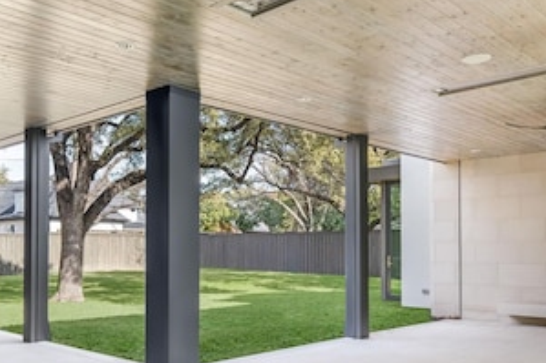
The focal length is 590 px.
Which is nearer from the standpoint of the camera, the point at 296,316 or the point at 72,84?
the point at 72,84

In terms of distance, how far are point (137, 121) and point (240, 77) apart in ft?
24.4

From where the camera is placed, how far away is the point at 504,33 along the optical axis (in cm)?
467

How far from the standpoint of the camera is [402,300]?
12.0m

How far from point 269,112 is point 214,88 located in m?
1.20

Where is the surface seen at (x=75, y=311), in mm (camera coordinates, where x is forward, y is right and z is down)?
(10199, -3589, 2354)

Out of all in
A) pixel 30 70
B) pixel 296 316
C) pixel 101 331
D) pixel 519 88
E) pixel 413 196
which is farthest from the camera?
pixel 413 196

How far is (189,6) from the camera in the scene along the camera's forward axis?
157 inches

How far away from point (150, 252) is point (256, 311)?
200 inches

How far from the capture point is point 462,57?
5163mm

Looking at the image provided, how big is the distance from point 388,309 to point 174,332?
6940 millimetres

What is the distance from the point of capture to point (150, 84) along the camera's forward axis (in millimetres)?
5646

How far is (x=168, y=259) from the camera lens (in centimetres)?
540

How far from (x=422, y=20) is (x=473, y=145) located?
5302 millimetres

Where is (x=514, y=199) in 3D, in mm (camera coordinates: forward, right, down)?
(10157, 3997, 354)

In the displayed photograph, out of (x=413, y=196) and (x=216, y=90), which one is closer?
(x=216, y=90)

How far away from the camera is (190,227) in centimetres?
561

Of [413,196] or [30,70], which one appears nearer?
[30,70]

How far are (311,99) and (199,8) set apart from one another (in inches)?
102

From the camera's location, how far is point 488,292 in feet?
33.6

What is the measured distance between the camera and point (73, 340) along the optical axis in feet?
23.6

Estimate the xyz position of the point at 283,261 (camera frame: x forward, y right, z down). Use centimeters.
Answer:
(2049, 34, 287)

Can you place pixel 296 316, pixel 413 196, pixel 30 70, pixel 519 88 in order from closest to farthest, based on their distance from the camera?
pixel 30 70, pixel 519 88, pixel 296 316, pixel 413 196
